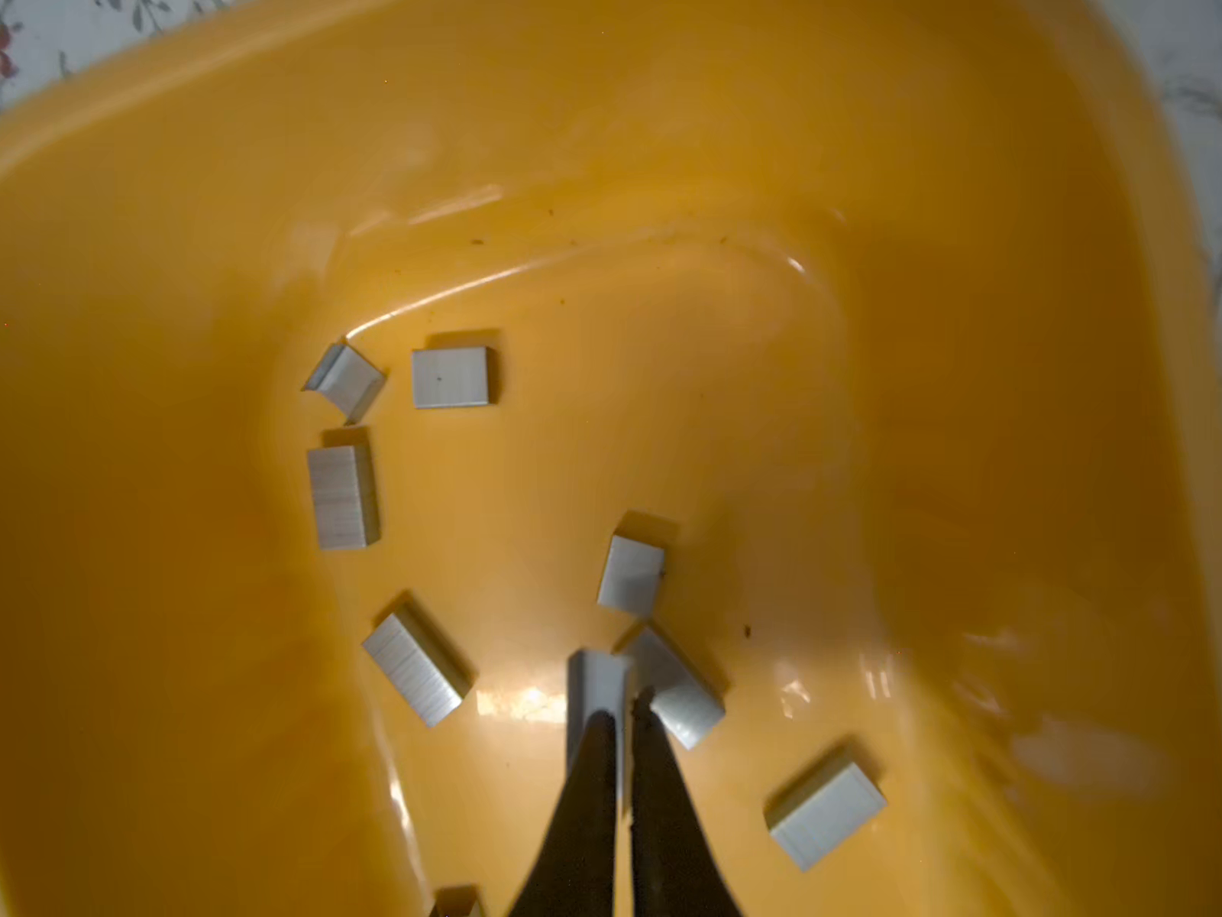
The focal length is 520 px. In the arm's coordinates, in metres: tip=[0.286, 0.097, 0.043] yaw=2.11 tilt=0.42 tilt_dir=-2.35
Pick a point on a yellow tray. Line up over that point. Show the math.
Yellow tray: at (156, 238)
Where the gripper would land: (632, 665)
Offset right in the picture ≈ -0.075 m
Offset up in the picture ≈ 0.083 m
Picture right, in the arm's axes = (cos(yaw), sin(yaw)) = (cos(2.11), sin(2.11)) = (-0.513, 0.858)
Picture up, in the arm's axes = (-sin(yaw), cos(yaw)) = (-0.858, -0.513)
Move = offset right × picture right + offset up × picture up = -0.075 × (-0.513, 0.858) + 0.083 × (-0.858, -0.513) = (-0.033, -0.107) m
Goal = tip + move = (0.286, 0.097) + (-0.033, -0.107) = (0.253, -0.010) m
Length of the move = √((-0.033)² + (-0.107)²) = 0.112 m
Lined up to begin with (within 0.02 m)? 0.112 ≥ 0.02, so no
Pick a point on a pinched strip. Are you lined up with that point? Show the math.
Pinched strip: at (595, 682)
Where the gripper would land: (632, 665)
Offset right in the picture ≈ -0.010 m
Offset up in the picture ≈ -0.005 m
Picture right, in the arm's axes = (cos(yaw), sin(yaw)) = (cos(2.11), sin(2.11)) = (-0.513, 0.858)
Picture up, in the arm's axes = (-sin(yaw), cos(yaw)) = (-0.858, -0.513)
Move = offset right × picture right + offset up × picture up = -0.010 × (-0.513, 0.858) + (-0.005) × (-0.858, -0.513) = (0.009, -0.006) m
Goal = tip + move = (0.286, 0.097) + (0.009, -0.006) = (0.295, 0.091) m
Length of the move = √(0.009² + (-0.006)²) = 0.011 m
Lined up (within 0.02 m)? 0.011 < 0.02, so yes
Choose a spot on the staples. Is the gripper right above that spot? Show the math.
Staples: at (450, 377)
Where the gripper would land: (632, 665)
Offset right in the picture ≈ -0.042 m
Offset up in the picture ≈ 0.065 m
Picture right, in the arm's axes = (cos(yaw), sin(yaw)) = (cos(2.11), sin(2.11)) = (-0.513, 0.858)
Picture up, in the arm's axes = (-sin(yaw), cos(yaw)) = (-0.858, -0.513)
Move = offset right × picture right + offset up × picture up = -0.042 × (-0.513, 0.858) + 0.065 × (-0.858, -0.513) = (-0.034, -0.069) m
Goal = tip + move = (0.286, 0.097) + (-0.034, -0.069) = (0.252, 0.028) m
Length of the move = √((-0.034)² + (-0.069)²) = 0.077 m
Lined up (within 0.02 m)? 0.077 ≥ 0.02, so no
